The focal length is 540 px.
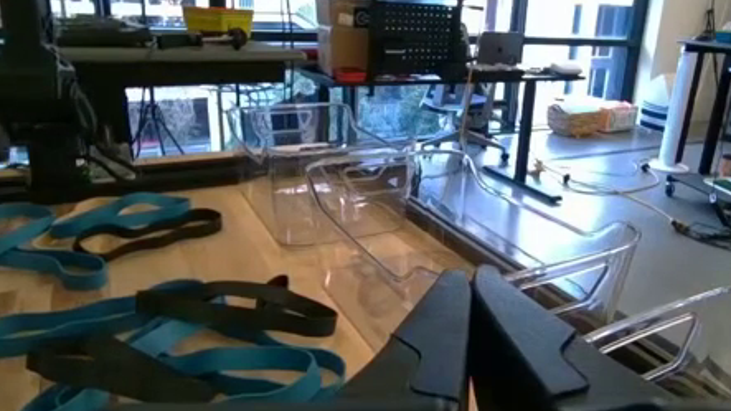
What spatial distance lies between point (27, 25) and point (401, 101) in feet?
10.29

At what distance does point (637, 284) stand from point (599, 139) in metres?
2.91

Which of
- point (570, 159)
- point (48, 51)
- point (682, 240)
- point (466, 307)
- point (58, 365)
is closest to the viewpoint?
point (466, 307)

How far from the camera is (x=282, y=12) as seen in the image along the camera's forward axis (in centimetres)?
353.8

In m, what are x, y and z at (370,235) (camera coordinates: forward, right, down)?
(0.598, 0.008, 0.033)

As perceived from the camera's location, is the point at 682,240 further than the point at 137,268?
Yes

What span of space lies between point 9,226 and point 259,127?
0.985ft

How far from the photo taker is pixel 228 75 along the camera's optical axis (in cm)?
110.6

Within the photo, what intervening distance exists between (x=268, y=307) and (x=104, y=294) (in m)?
0.16

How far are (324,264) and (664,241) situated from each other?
2.73 m

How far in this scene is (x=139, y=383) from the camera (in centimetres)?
32.7

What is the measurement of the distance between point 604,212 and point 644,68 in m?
2.83

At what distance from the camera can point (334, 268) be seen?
526mm

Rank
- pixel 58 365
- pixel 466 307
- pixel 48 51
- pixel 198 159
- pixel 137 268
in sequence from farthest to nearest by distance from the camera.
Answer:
pixel 198 159 → pixel 48 51 → pixel 137 268 → pixel 58 365 → pixel 466 307

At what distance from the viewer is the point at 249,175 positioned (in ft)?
2.32

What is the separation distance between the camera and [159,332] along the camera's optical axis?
1.248ft

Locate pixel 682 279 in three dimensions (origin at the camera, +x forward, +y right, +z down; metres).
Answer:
(2.314, 1.455, 0.342)

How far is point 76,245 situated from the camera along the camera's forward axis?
21.21 inches

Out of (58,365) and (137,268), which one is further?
(137,268)

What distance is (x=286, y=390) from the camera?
32.8 cm

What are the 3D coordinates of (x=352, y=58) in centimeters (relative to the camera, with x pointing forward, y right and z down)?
(243.1, -5.2, -66.4)

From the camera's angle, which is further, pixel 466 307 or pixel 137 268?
pixel 137 268

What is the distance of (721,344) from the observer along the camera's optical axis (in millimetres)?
1844
